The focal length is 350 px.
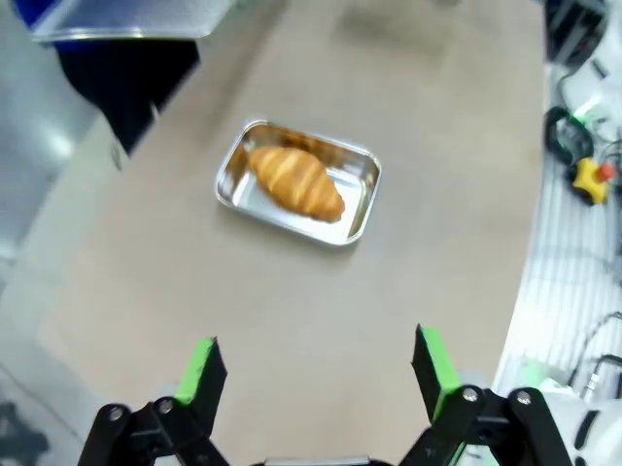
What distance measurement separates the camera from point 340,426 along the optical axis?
0.37 m

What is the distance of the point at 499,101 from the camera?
53.7cm

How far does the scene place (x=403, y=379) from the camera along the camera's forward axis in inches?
15.40

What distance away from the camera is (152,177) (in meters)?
0.47

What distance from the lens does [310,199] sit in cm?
42.8

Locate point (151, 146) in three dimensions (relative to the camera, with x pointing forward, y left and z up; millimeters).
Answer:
(486, 242, 140)

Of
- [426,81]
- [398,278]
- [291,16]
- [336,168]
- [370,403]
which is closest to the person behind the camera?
[370,403]

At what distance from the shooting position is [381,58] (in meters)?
0.55

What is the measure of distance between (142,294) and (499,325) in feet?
1.54

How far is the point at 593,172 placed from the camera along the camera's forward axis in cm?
59.0

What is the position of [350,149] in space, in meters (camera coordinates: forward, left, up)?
(0.427, -0.049, 0.110)

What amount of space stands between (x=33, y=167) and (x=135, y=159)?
5.310 feet

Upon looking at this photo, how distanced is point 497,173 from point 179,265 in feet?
1.57

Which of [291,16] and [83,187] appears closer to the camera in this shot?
[291,16]

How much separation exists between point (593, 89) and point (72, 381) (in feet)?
6.61

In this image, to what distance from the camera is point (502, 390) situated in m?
0.50

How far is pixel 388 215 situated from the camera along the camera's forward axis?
0.46 metres

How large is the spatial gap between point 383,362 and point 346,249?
14.7 centimetres

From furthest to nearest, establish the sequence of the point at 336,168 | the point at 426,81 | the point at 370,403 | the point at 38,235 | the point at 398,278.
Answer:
the point at 38,235 → the point at 426,81 → the point at 336,168 → the point at 398,278 → the point at 370,403

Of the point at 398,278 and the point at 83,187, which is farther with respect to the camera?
the point at 83,187

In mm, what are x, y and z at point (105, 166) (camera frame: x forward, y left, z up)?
(1472, 984, 344)

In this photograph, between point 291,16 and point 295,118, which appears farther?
point 291,16

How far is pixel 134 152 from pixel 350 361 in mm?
428
